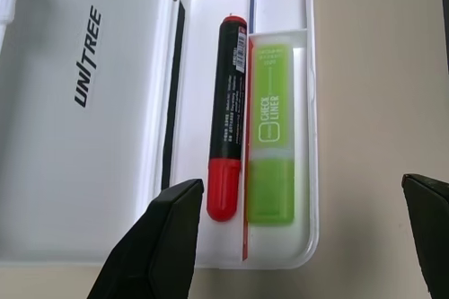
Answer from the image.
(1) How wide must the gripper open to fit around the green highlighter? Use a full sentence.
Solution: The green highlighter is roughly 0.023 m across.
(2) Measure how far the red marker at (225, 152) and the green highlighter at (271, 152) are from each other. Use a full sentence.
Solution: Between the red marker at (225, 152) and the green highlighter at (271, 152), the distance is 0.025 m.
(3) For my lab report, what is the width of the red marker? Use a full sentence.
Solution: To grasp the red marker, the gripper must open about 0.017 m.
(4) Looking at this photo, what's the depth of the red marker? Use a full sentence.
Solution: Along the camera's viewing axis, the red marker is 0.190 m out.
